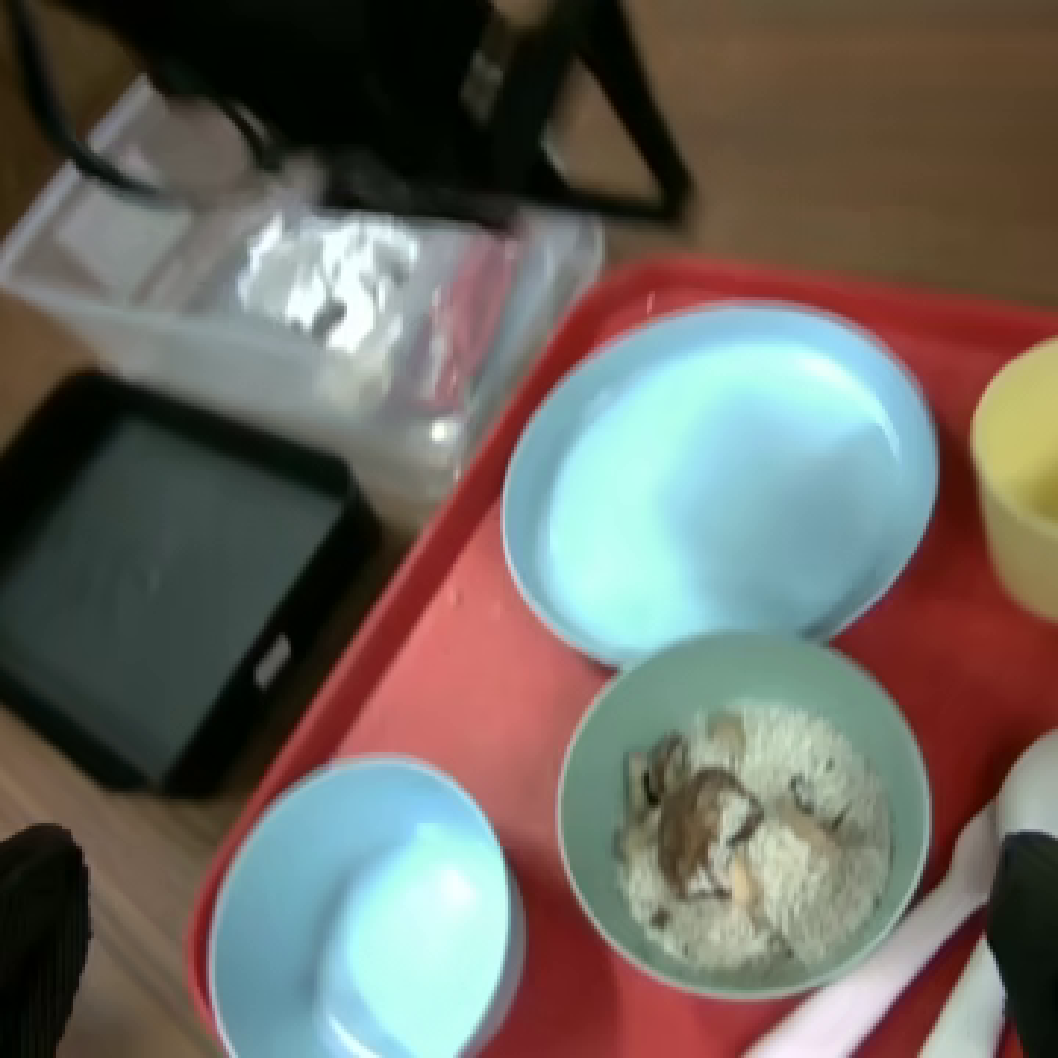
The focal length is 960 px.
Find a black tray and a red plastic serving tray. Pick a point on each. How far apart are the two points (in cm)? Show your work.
Black tray: pixel (124, 583), depth ≈ 53.0 cm
Red plastic serving tray: pixel (459, 689), depth ≈ 42.0 cm
Gap in the image plane ≈ 20.0 cm
Depth gap = 53.0 − 42.0 = 11.0 cm
Straight-line distance = √(gap in the image plane² + depth gap²) = √(20.0² + 11.0²) = 22.8 cm
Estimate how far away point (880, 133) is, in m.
0.505
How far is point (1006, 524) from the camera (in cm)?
29.9
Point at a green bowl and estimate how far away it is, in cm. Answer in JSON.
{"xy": [727, 671], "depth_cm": 35.1}
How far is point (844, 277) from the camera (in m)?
0.465
